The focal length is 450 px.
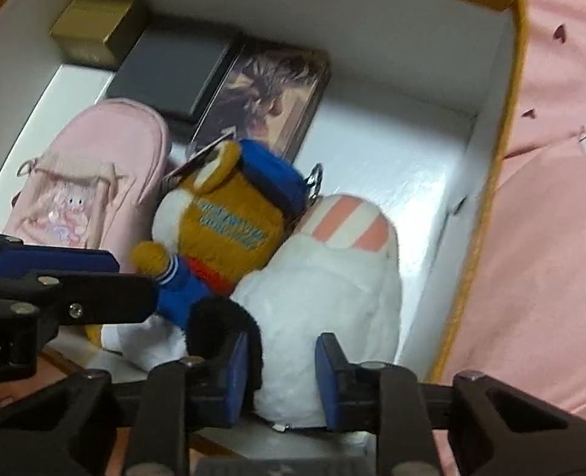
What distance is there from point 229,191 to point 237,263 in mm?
33

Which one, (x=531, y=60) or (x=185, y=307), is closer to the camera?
(x=185, y=307)

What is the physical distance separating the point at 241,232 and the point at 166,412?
0.445ft

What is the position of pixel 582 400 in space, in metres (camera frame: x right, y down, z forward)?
(0.119, 0.067, 0.151)

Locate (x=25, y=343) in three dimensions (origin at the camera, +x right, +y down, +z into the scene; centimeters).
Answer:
(-6.4, 2.5, 9.4)

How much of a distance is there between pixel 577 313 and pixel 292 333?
4.88 inches

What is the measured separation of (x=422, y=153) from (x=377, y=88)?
54 mm

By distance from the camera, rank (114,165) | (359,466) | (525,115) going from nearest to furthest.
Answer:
(359,466), (114,165), (525,115)

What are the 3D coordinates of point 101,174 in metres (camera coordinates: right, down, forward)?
(-0.098, -0.033, 0.217)

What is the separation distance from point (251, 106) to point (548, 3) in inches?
9.55

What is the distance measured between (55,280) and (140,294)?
0.106 feet

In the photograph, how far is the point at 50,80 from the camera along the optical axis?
0.291 m

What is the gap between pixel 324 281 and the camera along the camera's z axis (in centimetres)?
18.1

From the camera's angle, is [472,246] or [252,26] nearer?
[472,246]

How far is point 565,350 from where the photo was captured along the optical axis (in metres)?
0.164

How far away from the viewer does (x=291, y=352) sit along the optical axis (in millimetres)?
160

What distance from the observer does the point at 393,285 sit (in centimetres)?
19.5

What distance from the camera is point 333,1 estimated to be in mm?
221

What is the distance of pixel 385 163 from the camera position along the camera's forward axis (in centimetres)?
26.6

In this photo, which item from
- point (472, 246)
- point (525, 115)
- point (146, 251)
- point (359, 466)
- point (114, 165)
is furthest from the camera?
point (525, 115)

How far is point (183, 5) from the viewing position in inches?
10.59

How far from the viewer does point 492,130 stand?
0.175 meters

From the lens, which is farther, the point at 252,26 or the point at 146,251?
the point at 252,26
